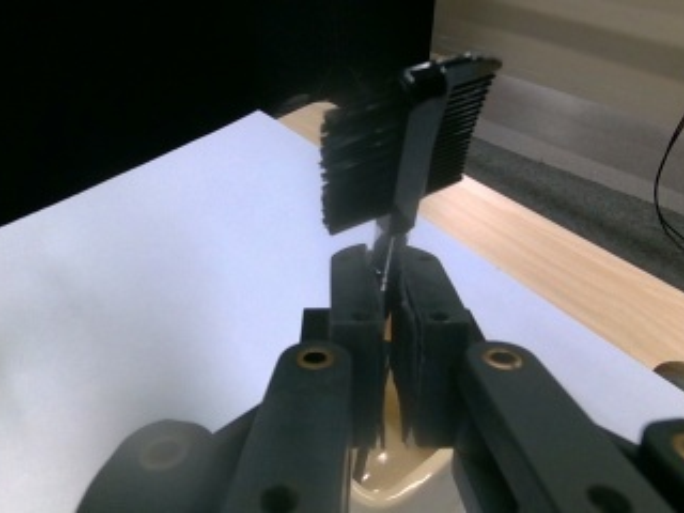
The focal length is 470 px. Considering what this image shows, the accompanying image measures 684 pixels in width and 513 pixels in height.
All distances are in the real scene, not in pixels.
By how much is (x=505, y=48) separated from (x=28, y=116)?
1.304 meters

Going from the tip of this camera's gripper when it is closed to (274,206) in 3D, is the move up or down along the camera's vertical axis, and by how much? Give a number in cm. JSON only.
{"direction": "up", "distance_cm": 5.8}

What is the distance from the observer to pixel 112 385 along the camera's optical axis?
34.6 cm

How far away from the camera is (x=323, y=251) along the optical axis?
1.386 feet

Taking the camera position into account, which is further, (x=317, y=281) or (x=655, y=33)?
(x=655, y=33)

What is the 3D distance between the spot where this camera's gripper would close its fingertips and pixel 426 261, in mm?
19

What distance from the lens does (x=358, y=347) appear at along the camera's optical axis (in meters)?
0.077

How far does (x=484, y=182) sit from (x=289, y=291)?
1260 mm

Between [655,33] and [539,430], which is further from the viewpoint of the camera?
[655,33]

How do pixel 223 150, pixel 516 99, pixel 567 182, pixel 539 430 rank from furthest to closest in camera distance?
pixel 516 99, pixel 567 182, pixel 223 150, pixel 539 430

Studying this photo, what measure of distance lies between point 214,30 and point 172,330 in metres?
0.688

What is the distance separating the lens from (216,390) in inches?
13.16

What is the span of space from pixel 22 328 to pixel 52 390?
0.081 meters

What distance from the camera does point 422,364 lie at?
76 mm

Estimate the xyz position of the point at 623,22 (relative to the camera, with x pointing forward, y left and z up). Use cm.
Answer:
(115.9, -70.5, 58.8)

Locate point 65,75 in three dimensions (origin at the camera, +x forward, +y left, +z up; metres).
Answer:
(0.726, 0.439, 0.286)

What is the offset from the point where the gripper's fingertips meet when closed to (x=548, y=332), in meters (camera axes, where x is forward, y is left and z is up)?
(0.229, -0.143, -0.050)

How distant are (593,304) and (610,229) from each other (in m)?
1.084

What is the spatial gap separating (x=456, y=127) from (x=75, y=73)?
82.8cm

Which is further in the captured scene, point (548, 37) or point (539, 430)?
point (548, 37)

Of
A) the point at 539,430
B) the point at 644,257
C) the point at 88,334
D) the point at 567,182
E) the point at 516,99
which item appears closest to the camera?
the point at 539,430

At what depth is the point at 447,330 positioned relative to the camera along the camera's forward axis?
7.5 cm

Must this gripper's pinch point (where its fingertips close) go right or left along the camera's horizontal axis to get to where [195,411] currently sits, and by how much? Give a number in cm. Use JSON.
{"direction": "left", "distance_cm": 11.1}

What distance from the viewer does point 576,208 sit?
1381 millimetres

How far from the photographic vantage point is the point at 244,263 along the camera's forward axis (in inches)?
16.57

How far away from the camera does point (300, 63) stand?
1027 millimetres

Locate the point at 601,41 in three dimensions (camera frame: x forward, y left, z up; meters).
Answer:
(1.222, -0.686, 0.568)
